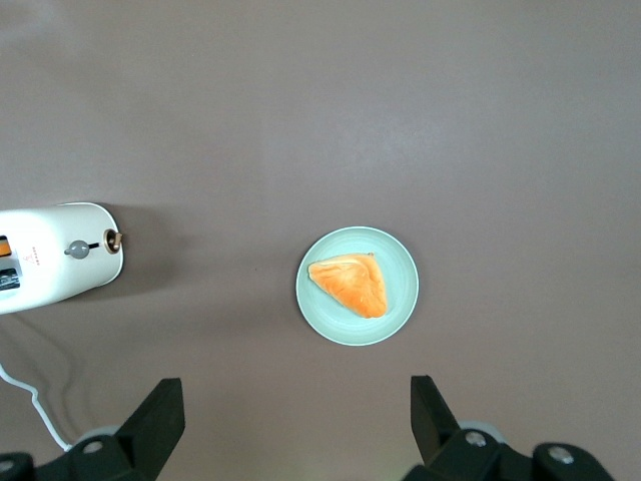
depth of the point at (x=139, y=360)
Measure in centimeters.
about 66 centimeters
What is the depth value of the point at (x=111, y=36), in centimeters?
about 60 centimeters
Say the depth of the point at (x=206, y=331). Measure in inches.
about 26 inches
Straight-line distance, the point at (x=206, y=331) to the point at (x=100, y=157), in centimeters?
about 33 centimeters
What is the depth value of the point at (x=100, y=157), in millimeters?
about 618 millimeters
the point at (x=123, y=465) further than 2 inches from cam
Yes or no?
yes
